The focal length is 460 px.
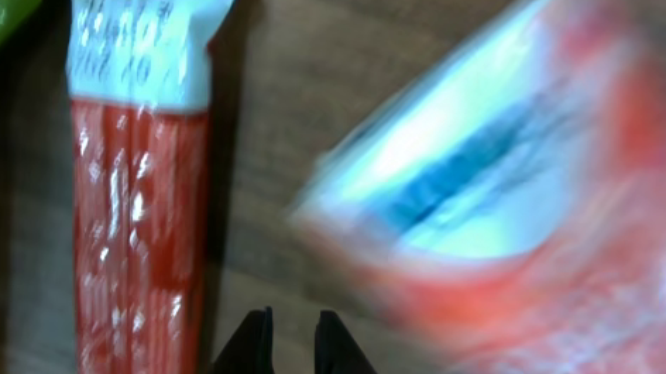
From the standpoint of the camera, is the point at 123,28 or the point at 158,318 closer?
the point at 123,28

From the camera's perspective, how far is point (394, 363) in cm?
11.3

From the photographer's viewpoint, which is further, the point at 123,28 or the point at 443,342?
the point at 443,342

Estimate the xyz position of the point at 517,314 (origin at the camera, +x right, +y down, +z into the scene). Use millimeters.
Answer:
(39, 27, 102)

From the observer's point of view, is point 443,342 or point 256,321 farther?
point 443,342

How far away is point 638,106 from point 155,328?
0.110m

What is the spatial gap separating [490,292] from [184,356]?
7.1cm

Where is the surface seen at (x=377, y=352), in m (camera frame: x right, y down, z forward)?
(0.010, 0.039, 0.112)

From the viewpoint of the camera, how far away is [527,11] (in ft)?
0.287

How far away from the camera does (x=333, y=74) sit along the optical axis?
0.308 ft

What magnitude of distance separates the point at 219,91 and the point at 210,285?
0.156ft

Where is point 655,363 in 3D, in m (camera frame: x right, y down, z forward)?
(0.068, 0.037, 0.105)

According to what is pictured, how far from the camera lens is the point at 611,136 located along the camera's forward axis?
0.300 ft

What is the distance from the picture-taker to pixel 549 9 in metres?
0.087

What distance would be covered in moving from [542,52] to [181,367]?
0.341ft

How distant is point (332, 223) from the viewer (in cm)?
10.3

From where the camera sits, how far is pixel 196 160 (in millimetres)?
92

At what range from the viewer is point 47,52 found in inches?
3.80

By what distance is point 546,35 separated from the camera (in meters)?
0.087

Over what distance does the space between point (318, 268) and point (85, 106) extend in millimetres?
61
